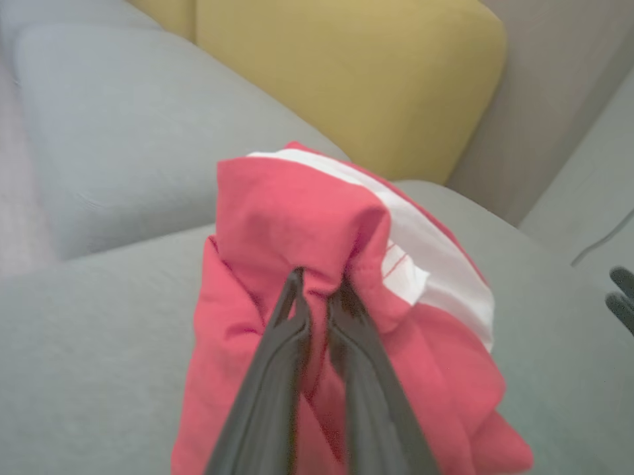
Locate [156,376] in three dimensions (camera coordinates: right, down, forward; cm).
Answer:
(-12.1, 10.5, 23.6)

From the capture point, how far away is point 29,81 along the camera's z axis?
745 mm

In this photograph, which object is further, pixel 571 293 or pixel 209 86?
pixel 209 86

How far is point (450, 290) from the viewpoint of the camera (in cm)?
12.6

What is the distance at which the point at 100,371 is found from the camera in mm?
231

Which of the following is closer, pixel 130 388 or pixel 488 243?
pixel 130 388

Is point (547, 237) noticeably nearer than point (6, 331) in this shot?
No

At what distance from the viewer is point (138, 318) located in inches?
10.75

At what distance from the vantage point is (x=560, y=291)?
44.9 centimetres

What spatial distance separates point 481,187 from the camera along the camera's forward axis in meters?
0.888

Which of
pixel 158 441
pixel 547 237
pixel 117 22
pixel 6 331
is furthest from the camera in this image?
pixel 117 22

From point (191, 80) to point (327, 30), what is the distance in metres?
0.354

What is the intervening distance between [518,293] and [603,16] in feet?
2.072

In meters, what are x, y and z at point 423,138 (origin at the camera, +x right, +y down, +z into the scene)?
(0.238, -0.221, 0.726)

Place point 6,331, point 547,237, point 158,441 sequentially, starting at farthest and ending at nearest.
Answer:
point 547,237
point 6,331
point 158,441

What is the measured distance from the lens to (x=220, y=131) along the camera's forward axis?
0.628 metres

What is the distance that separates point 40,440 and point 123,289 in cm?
13.5

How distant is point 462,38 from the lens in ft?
2.033

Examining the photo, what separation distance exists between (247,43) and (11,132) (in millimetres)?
906

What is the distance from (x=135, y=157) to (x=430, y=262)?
0.533 meters

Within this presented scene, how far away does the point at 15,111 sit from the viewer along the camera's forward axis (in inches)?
48.52

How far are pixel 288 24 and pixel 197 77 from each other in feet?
0.932

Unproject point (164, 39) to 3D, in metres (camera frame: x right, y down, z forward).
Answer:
(-0.515, -0.671, 1.103)
